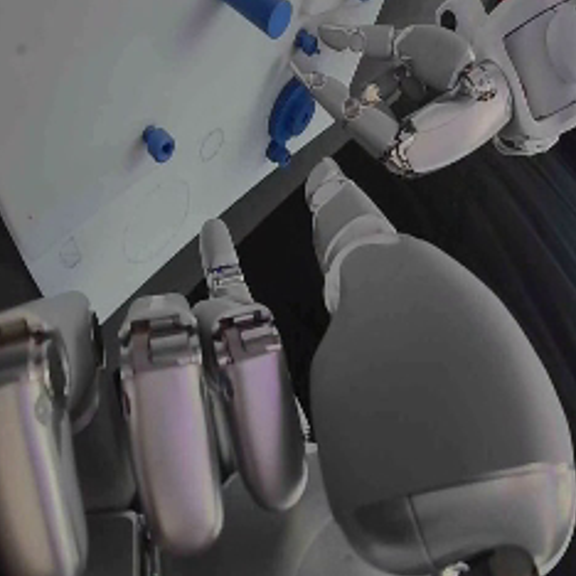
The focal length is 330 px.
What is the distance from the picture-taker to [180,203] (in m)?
0.238

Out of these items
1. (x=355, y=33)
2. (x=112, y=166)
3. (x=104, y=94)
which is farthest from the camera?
(x=355, y=33)

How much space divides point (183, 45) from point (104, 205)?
7.7 cm

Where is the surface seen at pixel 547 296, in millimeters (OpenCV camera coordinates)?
(1162, 48, 1197)

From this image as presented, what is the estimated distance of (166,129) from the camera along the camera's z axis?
168 millimetres

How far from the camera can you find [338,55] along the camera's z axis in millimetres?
306

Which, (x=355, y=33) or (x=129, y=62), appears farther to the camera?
(x=355, y=33)

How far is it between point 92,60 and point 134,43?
20 millimetres

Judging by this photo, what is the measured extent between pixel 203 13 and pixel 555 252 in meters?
1.910

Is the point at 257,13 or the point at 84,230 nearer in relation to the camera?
the point at 257,13

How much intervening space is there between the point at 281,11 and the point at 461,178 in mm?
1472

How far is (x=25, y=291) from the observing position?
0.154 meters

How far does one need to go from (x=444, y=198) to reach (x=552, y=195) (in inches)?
47.15

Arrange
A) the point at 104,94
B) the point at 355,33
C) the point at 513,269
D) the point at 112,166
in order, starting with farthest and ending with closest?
the point at 513,269 → the point at 355,33 → the point at 112,166 → the point at 104,94

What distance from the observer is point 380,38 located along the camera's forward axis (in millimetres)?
234

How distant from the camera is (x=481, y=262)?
1123 mm

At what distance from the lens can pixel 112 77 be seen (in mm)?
118

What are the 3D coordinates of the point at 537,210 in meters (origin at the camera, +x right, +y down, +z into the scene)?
(1.393, -0.335, 1.490)

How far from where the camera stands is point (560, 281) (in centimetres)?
128.4

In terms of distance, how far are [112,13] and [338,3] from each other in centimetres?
20.1

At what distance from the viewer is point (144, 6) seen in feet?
0.357

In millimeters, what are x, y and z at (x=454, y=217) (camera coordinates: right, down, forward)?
(652, -218, 1179)
